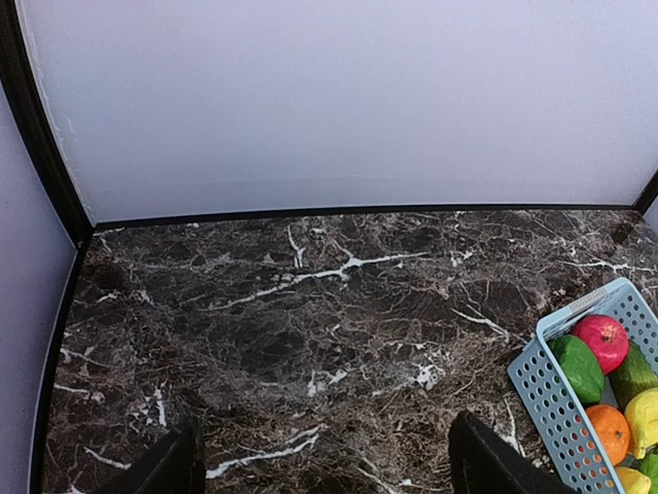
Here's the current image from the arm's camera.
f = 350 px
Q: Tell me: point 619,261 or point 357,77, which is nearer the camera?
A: Of point 619,261 and point 357,77, the camera is closer to point 357,77.
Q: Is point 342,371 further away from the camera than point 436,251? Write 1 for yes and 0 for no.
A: 0
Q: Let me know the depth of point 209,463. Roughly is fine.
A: Point 209,463 is at a depth of 262 millimetres.
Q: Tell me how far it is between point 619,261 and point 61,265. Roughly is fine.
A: The estimated distance from point 61,265 to point 619,261 is 896 millimetres.
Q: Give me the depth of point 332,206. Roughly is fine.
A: Point 332,206 appears at a camera distance of 515 millimetres.
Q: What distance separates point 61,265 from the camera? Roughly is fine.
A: Point 61,265 is at a depth of 391 millimetres.
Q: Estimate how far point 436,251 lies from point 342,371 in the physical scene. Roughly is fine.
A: distance from point 342,371 to point 436,251 is roughly 213 millimetres
